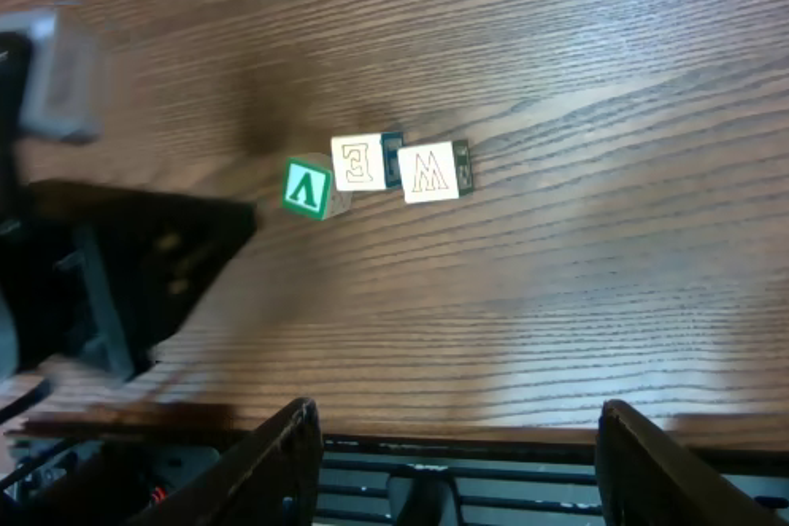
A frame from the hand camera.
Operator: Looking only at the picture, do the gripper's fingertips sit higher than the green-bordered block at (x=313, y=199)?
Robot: no
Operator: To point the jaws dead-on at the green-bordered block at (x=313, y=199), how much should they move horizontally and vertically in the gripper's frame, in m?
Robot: left by 0.083 m and down by 0.031 m
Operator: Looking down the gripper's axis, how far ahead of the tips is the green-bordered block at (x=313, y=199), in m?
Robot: approximately 0.205 m
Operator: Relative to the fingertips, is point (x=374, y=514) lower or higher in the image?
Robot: lower
